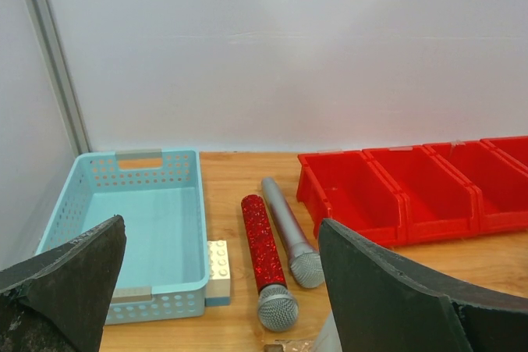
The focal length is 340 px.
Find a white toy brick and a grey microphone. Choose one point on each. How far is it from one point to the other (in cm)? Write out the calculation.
White toy brick: at (217, 288), depth ≈ 42.3 cm
Grey microphone: at (305, 264), depth ≈ 45.1 cm
Offset in the image plane ≈ 11.9 cm
Depth offset = 45.1 - 42.3 = 2.8 cm
Straight-line distance = √(offset in the image plane² + depth offset²) = √(11.9² + 2.8²) = 12.2 cm
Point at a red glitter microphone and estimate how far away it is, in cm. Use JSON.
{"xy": [278, 303], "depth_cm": 39.8}
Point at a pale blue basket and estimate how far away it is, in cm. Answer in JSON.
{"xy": [154, 196], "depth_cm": 62.0}
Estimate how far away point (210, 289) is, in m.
0.421
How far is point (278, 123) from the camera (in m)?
0.724
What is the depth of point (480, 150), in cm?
61.9
